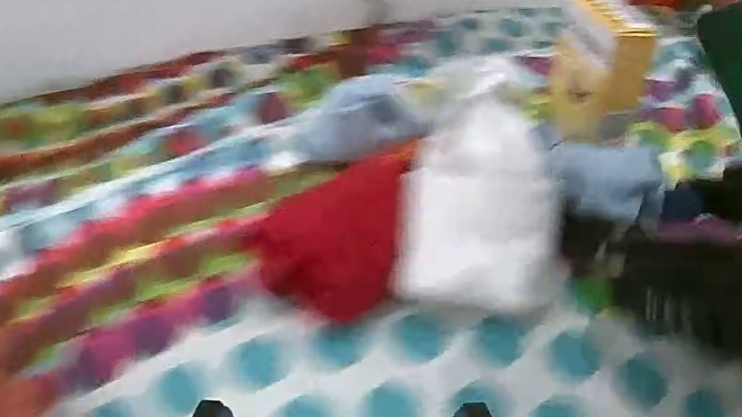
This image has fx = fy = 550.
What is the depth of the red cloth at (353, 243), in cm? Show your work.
Physical span ≈ 5.4 cm
Edge pixels: (322, 183), (383, 301)
Span in pixels = sqrt((383 - 322)^2 + (301 - 183)^2) = 133 px
Depth = focal length * physical span / span in pixels = 550 * 5.4 / 133 = 22.3 cm
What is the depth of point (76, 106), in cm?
35.0
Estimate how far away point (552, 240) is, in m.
0.208
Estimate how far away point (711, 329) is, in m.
0.137
